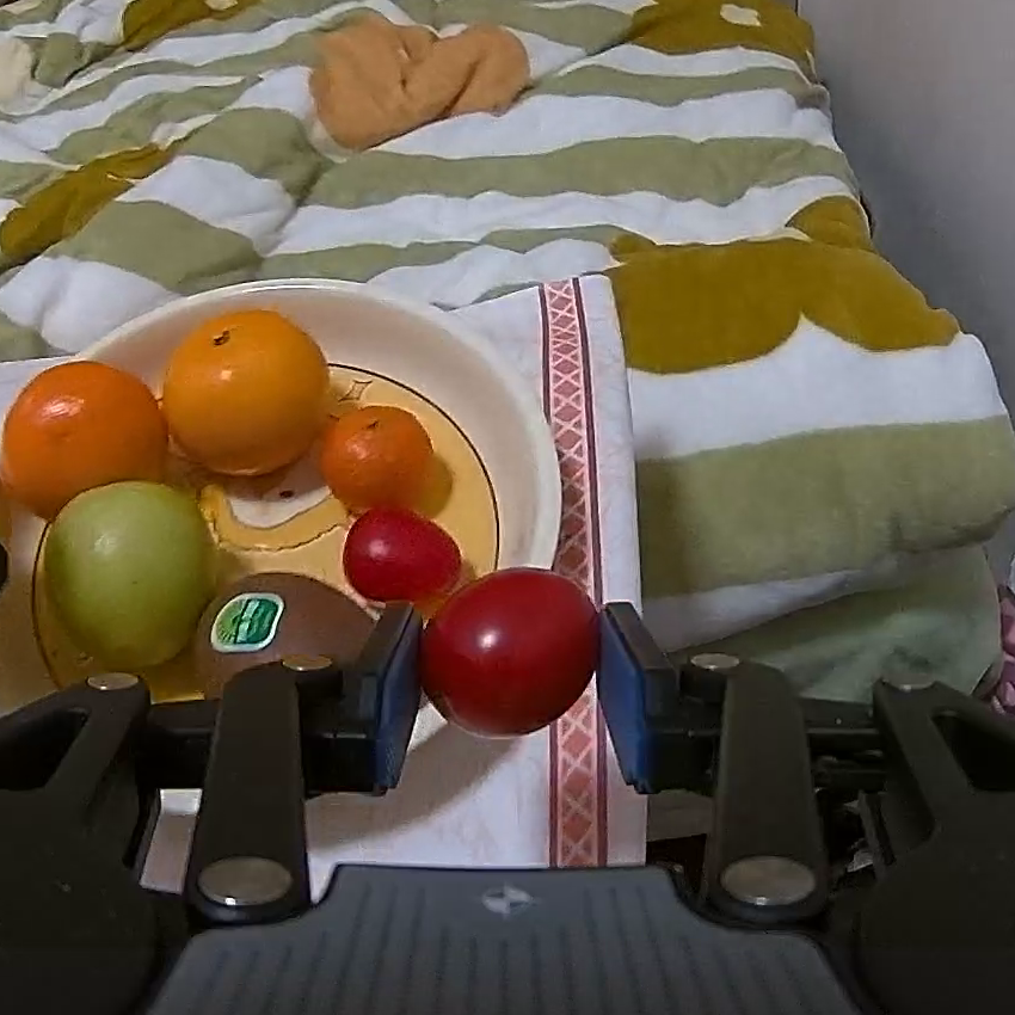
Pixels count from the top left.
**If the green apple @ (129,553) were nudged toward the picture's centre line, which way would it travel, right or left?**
right

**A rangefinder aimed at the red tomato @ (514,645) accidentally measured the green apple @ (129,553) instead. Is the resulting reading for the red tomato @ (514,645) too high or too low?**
too high

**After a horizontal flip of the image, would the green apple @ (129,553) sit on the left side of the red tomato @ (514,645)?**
no

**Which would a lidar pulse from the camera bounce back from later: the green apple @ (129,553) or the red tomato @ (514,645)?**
the green apple

